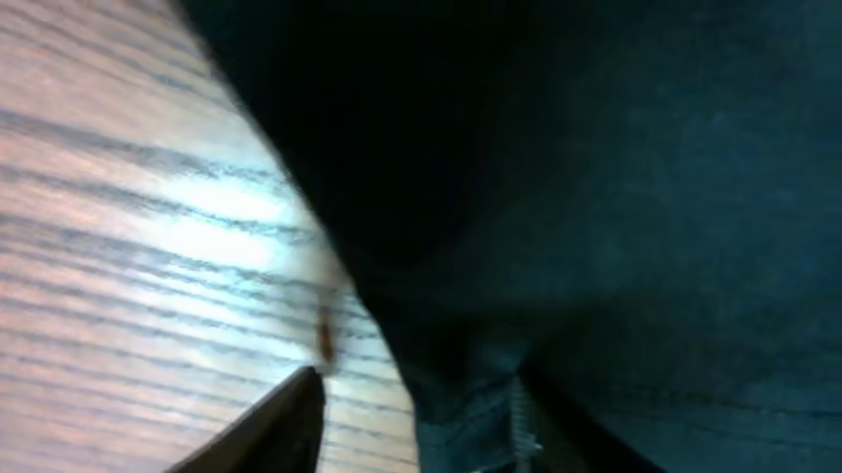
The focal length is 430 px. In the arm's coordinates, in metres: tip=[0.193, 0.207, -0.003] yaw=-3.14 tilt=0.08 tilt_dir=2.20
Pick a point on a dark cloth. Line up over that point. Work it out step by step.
Dark cloth: at (562, 158)
Where the gripper would land: (415, 376)
Offset right in the picture ≈ 0.026 m
Offset up in the picture ≈ 0.052 m
Picture right, in the arm's axes = (cos(yaw), sin(yaw)) = (cos(-3.14), sin(-3.14)) = (-1.000, -0.002)
Picture up, in the arm's axes = (-sin(yaw), cos(yaw)) = (0.002, -1.000)
Move = offset right × picture right + offset up × picture up = 0.026 × (-1.000, -0.002) + 0.052 × (0.002, -1.000) = (-0.026, -0.052) m
Target = tip + move = (0.193, 0.207) + (-0.026, -0.052) = (0.167, 0.155) m
Distance to move = √((-0.026)² + (-0.052)²) = 0.058 m
Lined up before moving (within 0.02 m)? 0.058 ≥ 0.02, so no
